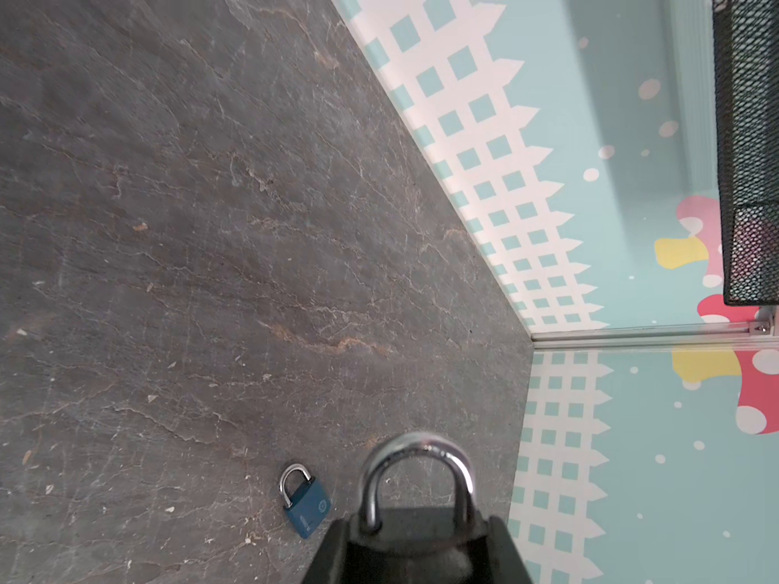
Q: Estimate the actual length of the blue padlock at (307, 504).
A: close to 5.8 centimeters
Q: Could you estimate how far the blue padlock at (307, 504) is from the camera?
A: About 34.6 centimeters from the camera.
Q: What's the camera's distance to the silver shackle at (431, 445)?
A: The camera is 9.0 centimeters from the silver shackle at (431, 445).
